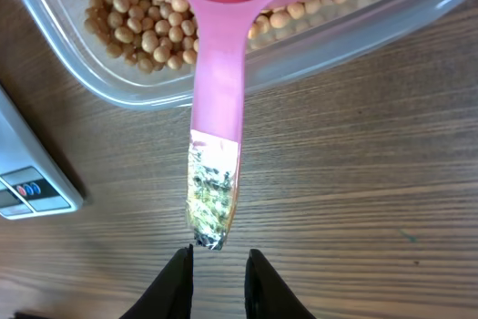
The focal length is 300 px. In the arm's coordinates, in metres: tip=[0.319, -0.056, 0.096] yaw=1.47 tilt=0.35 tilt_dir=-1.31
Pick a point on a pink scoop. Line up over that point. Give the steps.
Pink scoop: at (228, 9)
Spot straight below the gripper: (238, 217)
Error right in the picture ≈ -0.008 m
Error up in the picture ≈ 0.071 m
Picture right, in the arm's axes = (cos(yaw), sin(yaw)) = (cos(1.47), sin(1.47)) = (0.101, 0.995)
Picture up, in the arm's axes = (-sin(yaw), cos(yaw)) = (-0.995, 0.101)
Move = error right × picture right + error up × picture up = -0.008 × (0.101, 0.995) + 0.071 × (-0.995, 0.101) = (-0.071, -0.001) m
New position = tip + move = (0.319, -0.056) + (-0.071, -0.001) = (0.248, -0.057) m
Distance to move = √((-0.071)² + (-0.001)²) = 0.071 m
Lined up already (within 0.02 m)? 0.071 ≥ 0.02, so no
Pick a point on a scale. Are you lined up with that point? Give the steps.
Scale: at (19, 181)
Spot straight below the gripper: (238, 217)
Error right in the picture ≈ -0.249 m
Error up in the picture ≈ -0.099 m (as if seen from straight overhead; perspective puts the point's pixel above the landing spot)
Picture right, in the arm's axes = (cos(yaw), sin(yaw)) = (cos(1.47), sin(1.47)) = (0.101, 0.995)
Picture up, in the arm's axes = (-sin(yaw), cos(yaw)) = (-0.995, 0.101)
Move = error right × picture right + error up × picture up = -0.249 × (0.101, 0.995) + (-0.099) × (-0.995, 0.101) = (0.073, -0.258) m
New position = tip + move = (0.319, -0.056) + (0.073, -0.258) = (0.392, -0.314) m
Distance to move = √(0.073² + (-0.258)²) = 0.268 m
Lined up (within 0.02 m)? 0.268 ≥ 0.02, so no
